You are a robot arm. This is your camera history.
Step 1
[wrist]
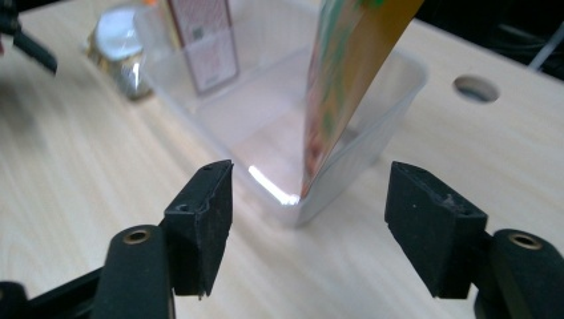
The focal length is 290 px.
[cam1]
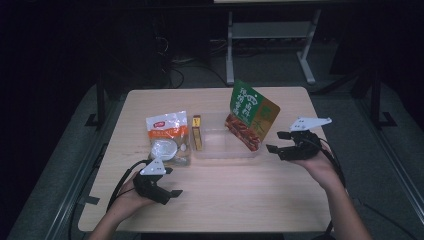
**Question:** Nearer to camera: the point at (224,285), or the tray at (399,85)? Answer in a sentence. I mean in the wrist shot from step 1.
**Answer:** Comparing the point at (224,285) and the tray at (399,85), the smaller distance from the camera belongs to the point at (224,285).

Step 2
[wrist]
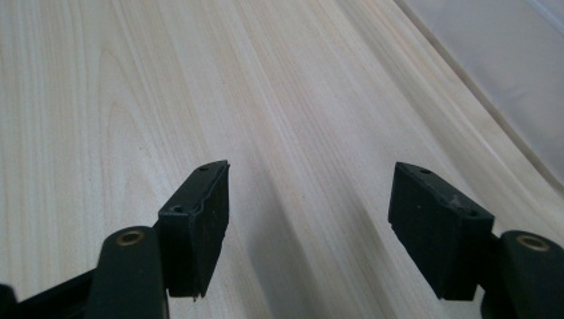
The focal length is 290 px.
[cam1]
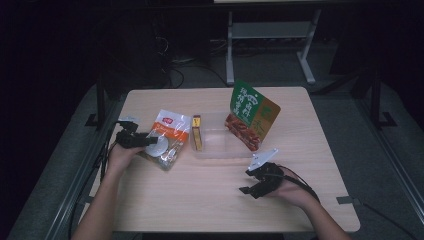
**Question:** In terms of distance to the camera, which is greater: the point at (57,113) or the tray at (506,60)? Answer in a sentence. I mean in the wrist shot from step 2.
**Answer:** Of the point at (57,113) and the tray at (506,60), the one farther from the camera is the point at (57,113).

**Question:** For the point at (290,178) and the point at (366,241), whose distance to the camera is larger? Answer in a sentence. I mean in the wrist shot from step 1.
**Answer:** In terms of distance to the camera, between the point at (290,178) and the point at (366,241) the larger belongs to the point at (290,178).

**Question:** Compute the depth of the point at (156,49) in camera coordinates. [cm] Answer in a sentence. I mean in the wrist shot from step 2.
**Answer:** Looking through the camera, the point at (156,49) is about 16.3 cm away.

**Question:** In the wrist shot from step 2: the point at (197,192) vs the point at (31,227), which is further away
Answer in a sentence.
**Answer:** In terms of distance to the camera, between the point at (197,192) and the point at (31,227) the larger belongs to the point at (31,227).

